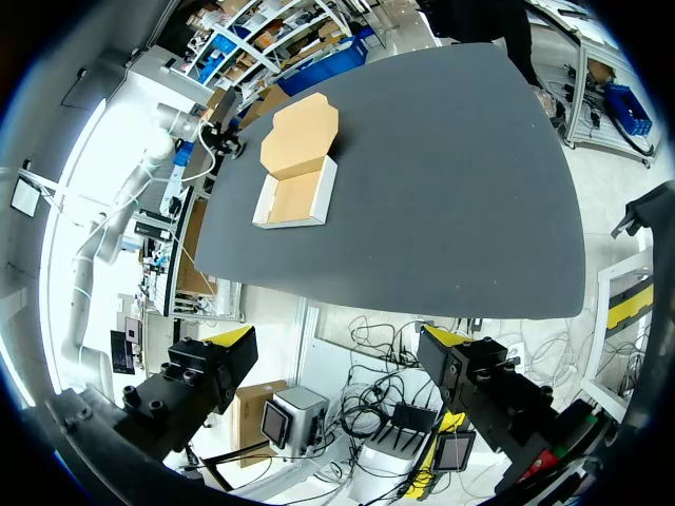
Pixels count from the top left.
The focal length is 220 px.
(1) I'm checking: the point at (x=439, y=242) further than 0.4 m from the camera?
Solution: nope
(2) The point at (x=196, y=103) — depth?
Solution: The estimated depth of the point at (x=196, y=103) from the camera is 2.41 m.
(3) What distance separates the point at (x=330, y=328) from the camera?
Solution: The point at (x=330, y=328) appears at a camera distance of 1.23 m.
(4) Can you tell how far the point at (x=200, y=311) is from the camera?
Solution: The distance between the lens and the point at (x=200, y=311) is 1.90 m.
